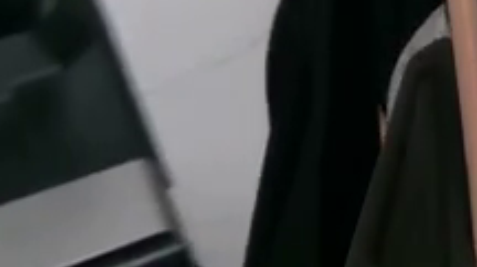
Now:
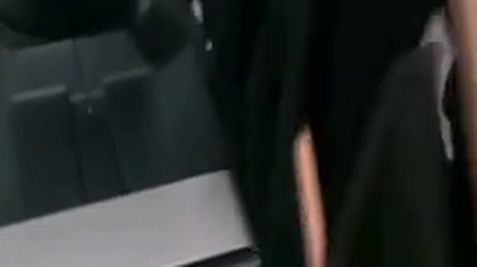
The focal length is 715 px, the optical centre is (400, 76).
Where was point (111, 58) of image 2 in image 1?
[17, 60]
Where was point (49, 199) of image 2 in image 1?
out of view
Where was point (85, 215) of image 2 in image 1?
out of view
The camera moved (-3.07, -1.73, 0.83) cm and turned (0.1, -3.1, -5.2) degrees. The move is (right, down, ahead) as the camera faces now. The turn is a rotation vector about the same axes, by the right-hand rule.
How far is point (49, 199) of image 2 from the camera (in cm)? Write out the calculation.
In image 1: out of view, so can't triangulate
Depth ≈ 37.7 cm
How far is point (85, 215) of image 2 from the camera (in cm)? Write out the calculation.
In image 1: out of view, so can't triangulate
Depth ≈ 37.4 cm
